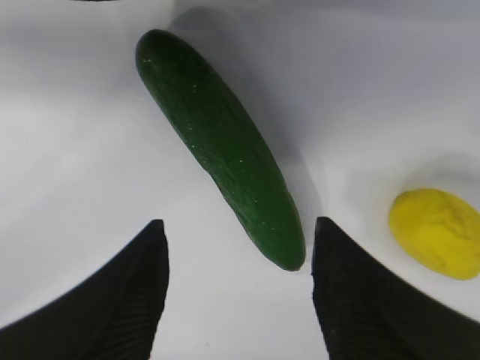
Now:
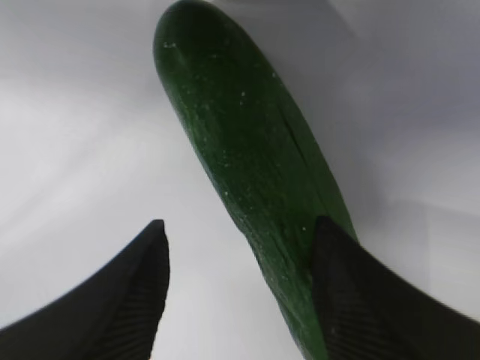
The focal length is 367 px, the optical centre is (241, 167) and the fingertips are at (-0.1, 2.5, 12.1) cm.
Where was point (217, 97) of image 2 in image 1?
[179, 89]
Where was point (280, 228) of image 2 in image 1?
[227, 162]
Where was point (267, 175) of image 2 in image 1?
[216, 131]
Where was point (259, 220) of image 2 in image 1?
[214, 159]
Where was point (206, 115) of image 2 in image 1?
[175, 101]
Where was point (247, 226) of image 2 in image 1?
[207, 165]
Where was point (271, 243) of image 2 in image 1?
[222, 172]
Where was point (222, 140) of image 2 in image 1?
[187, 115]
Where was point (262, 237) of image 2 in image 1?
[217, 169]
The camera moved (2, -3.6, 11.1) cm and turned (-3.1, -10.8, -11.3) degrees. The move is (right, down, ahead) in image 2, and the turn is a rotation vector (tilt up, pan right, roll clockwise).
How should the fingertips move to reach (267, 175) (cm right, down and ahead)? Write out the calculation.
Match in image 1: (216, 131)
Lens distortion: small
With the camera's turn undone = (216, 131) rotated by (3.1, 10.8, 11.3) degrees = (295, 113)
Disparity in y = 113 − 175 = -62 px
Pixels from centre = 113 − 167 = -54 px
Depth = (focal length × move down − pixels from centre × move ahead) / disparity = (367 × (-3.6) − (-54) × 11.1) / (-62) = (-1321.2 − (-599.4)) / (-62) = -721.8 / (-62) = 11.6 cm
Right of the camera = (x − centre x) × depth / focal length = (267 − 241) × 11.6 / 367 = 0.8 cm
Down from the camera = (y − centre y) × depth / focal length = (175 − 167) × 11.6 / 367 = 0.3 cm
From the fingertips = (right, down, depth) − fingertips = (0.8, 0.3, 11.6) − (-0.1, 2.5, 12.1) = (0.9, -2.2, -0.5) cm
Would the fingertips close on that exact spot? no
